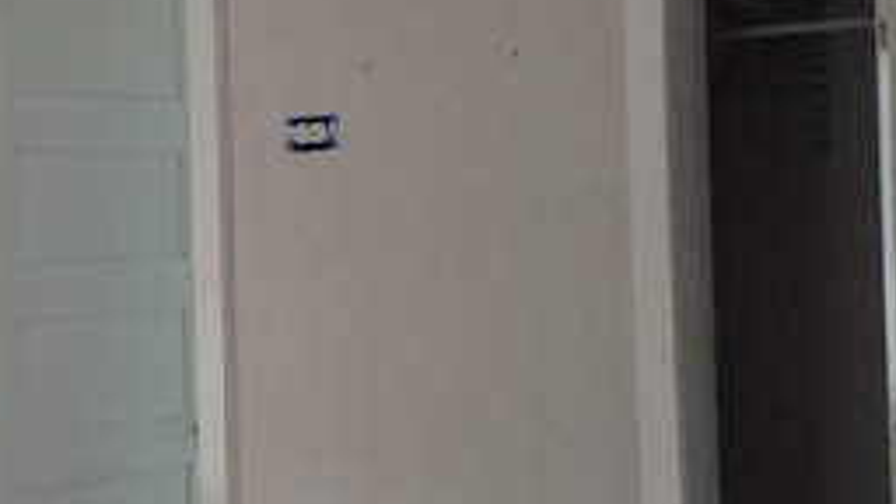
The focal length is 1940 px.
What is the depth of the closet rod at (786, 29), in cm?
331.1
